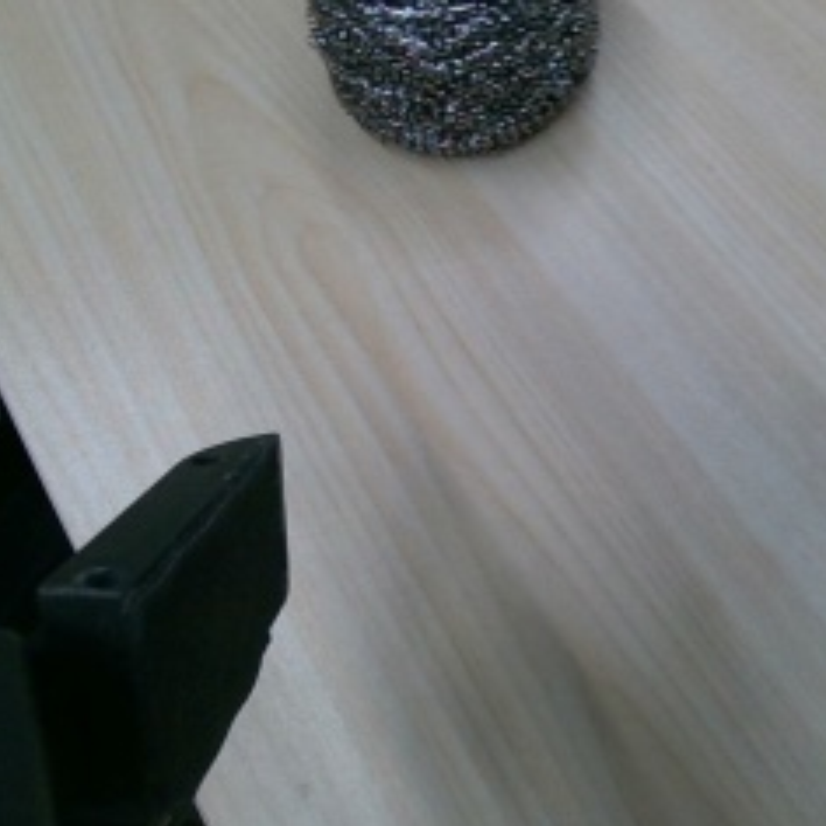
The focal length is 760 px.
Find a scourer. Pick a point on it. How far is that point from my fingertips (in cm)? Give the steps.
Where the fingertips would meet: at (555, 478), depth ≈ 11.2 cm
Scourer: at (456, 68), depth ≈ 14.2 cm
Forward = object depth - fingertip depth = 14.2 - 11.2 = 3.0 cm
Right of the fingertips ≈ -1.6 cm
Down from the fingertips ≈ -7.5 cm
Total distance = √(forward² + right² + down²) = √(3.0² + (-1.6)² + (-7.5)²) = 8.2 cm
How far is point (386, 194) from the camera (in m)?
0.164
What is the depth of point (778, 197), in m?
0.158
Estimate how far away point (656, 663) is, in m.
0.133
